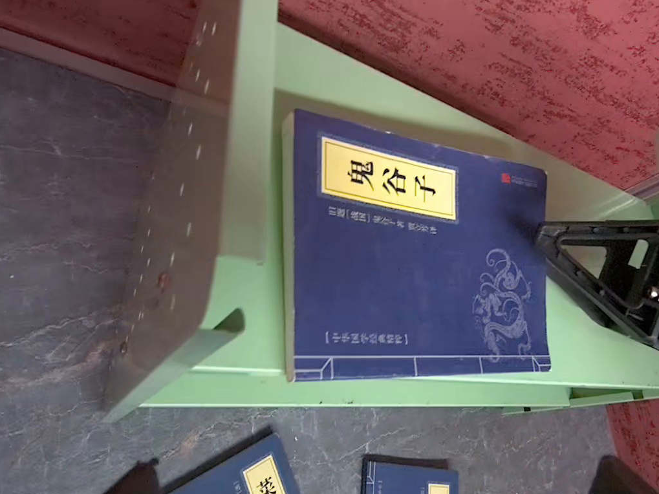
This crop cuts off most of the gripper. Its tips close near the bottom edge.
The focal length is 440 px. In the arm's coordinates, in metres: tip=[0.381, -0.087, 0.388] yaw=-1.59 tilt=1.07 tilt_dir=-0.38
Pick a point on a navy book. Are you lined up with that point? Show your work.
Navy book: at (409, 219)
Spot straight below the gripper: (131, 491)
Gap right in the picture ≈ 0.076 m
Gap up in the picture ≈ 0.125 m
Picture right, in the arm's axes = (cos(yaw), sin(yaw)) = (cos(-1.59), sin(-1.59)) = (-0.019, -1.000)
Picture up, in the arm's axes = (-sin(yaw), cos(yaw)) = (1.000, -0.019)
Move = gap right × picture right + gap up × picture up = 0.076 × (-0.019, -1.000) + 0.125 × (1.000, -0.019) = (0.124, -0.078) m
Target = tip + move = (0.381, -0.087) + (0.124, -0.078) = (0.505, -0.165) m
Length of the move = √(0.124² + (-0.078)²) = 0.146 m
Lined up (within 0.02 m)? 0.146 ≥ 0.02, so no
